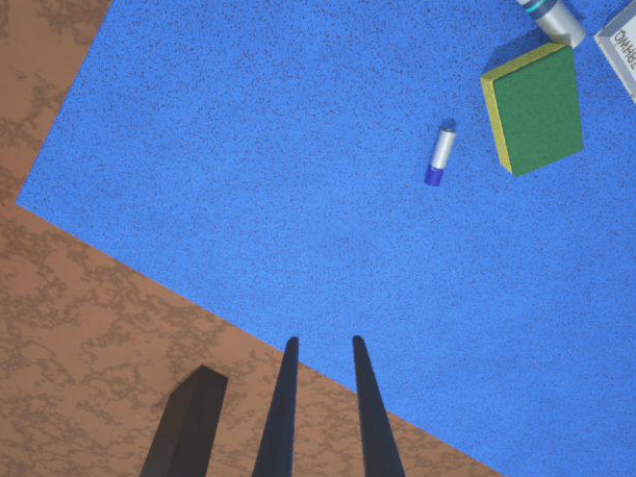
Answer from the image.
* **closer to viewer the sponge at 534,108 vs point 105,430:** sponge at 534,108
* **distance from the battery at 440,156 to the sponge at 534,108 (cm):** 7.7
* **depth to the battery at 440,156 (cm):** 31.9
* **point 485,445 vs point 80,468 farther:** point 80,468
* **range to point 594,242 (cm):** 38.4
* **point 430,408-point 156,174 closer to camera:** point 156,174
